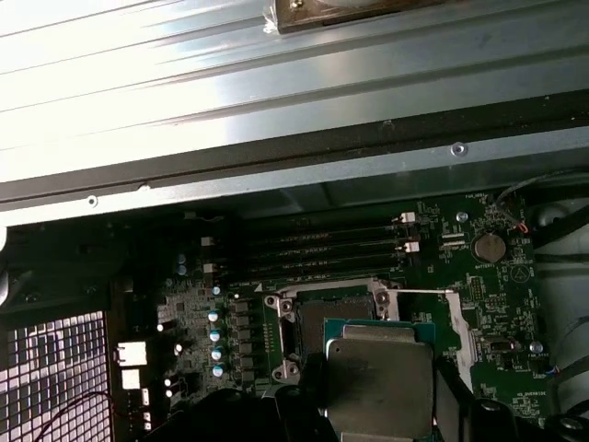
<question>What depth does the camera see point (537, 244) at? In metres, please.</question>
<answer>About 0.254 m</answer>
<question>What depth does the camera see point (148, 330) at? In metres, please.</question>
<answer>About 0.289 m</answer>
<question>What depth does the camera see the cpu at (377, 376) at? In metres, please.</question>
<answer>About 0.142 m</answer>
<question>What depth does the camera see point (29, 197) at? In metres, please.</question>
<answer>About 0.149 m</answer>
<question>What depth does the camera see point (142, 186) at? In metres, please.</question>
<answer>About 0.138 m</answer>
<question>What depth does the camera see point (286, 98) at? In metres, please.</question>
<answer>About 0.302 m</answer>
